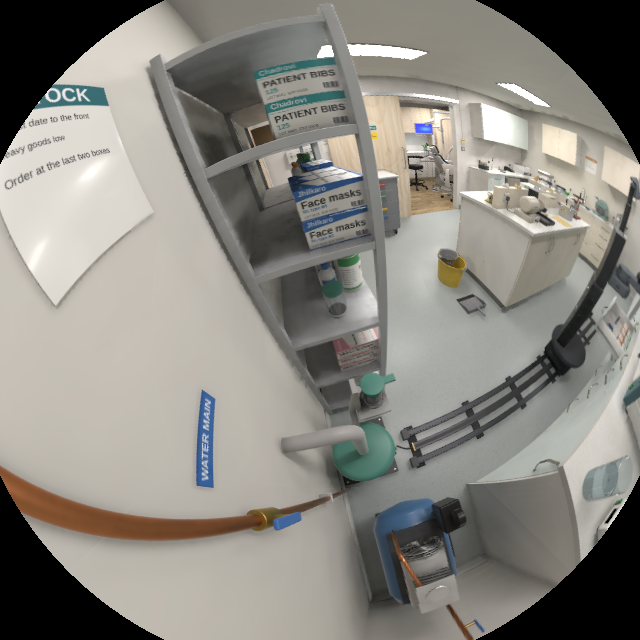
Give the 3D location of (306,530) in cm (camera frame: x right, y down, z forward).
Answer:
(-3.6, 55.4, 37.0)

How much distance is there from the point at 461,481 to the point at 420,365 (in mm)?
930

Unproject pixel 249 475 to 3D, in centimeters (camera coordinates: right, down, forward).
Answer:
(-12.3, 27.2, 29.2)

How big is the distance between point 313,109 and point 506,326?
2162 millimetres

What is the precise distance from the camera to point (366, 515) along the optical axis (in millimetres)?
896

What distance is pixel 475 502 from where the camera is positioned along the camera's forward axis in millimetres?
690

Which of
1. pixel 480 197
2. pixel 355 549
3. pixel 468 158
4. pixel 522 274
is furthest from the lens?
pixel 468 158

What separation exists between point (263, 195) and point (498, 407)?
93.45 inches

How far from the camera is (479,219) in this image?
1.469 m

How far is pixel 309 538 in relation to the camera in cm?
35.8

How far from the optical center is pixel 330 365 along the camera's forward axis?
113.6cm

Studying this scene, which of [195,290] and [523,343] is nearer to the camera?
[195,290]

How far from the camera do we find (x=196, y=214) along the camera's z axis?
0.374 meters

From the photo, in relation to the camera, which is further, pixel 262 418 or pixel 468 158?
pixel 468 158

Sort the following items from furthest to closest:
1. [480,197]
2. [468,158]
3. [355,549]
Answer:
[468,158] → [480,197] → [355,549]

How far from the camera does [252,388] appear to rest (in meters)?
0.448

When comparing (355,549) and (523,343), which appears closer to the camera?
(355,549)

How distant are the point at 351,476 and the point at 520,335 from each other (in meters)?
1.896

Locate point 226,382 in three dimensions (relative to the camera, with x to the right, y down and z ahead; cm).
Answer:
(-16.8, 11.2, 35.0)

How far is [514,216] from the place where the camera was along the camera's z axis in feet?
3.584

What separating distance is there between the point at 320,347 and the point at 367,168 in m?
0.979

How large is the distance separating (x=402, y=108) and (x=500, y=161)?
9.795ft

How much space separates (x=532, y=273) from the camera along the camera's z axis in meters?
1.224
